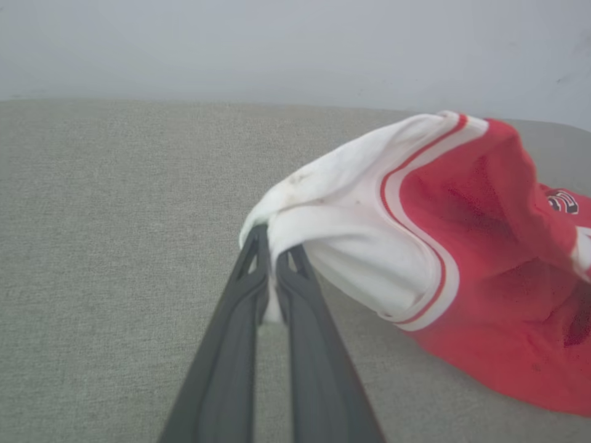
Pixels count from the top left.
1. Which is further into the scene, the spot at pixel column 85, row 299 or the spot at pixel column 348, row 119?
spot at pixel column 348, row 119
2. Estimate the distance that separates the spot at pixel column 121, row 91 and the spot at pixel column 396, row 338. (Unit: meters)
0.556
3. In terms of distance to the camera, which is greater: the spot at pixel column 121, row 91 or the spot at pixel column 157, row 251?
spot at pixel column 121, row 91
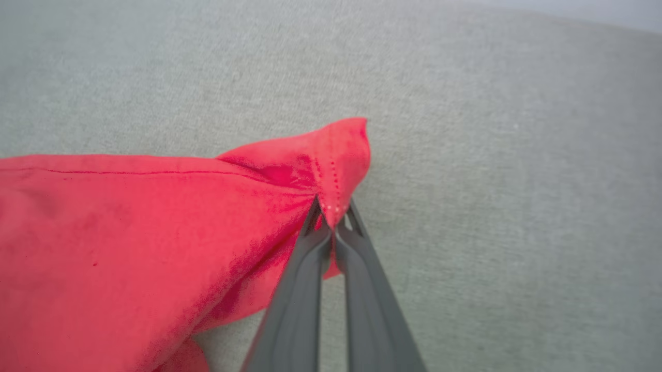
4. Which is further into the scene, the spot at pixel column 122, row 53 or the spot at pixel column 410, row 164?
spot at pixel column 122, row 53
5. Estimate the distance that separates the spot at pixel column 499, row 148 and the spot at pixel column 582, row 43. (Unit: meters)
0.140
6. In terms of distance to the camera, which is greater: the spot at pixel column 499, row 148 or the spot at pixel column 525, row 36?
spot at pixel column 525, row 36
